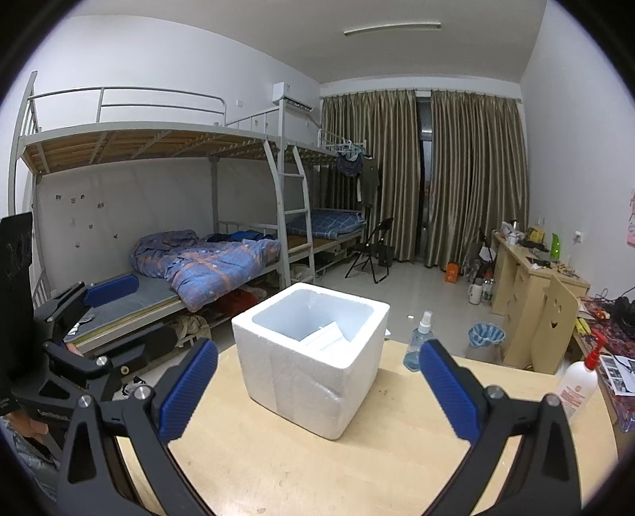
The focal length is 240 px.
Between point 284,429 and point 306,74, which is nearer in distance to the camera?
point 284,429

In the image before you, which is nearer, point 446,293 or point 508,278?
point 508,278

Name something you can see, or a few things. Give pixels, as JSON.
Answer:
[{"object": "clear spray bottle", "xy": [418, 341]}, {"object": "white pump bottle", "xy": [575, 386]}]

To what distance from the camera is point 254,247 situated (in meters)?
1.626

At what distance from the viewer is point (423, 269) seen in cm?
331.8

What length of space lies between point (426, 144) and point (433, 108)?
23.43 inches

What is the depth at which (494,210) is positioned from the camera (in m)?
2.645

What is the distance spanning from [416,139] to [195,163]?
9.683 feet

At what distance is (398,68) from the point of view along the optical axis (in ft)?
8.391

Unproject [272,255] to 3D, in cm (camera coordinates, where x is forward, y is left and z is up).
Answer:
(185.2, 34.8, 11.3)

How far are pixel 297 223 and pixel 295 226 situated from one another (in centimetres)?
7.5

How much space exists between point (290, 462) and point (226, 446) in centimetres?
9.8

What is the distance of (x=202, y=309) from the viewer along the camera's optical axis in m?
1.726

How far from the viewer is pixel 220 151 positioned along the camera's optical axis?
197.1 centimetres

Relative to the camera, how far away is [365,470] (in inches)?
9.45

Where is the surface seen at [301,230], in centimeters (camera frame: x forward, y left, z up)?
(315.3, 21.9, 51.8)

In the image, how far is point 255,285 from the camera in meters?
2.430

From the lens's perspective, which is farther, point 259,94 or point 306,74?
point 306,74
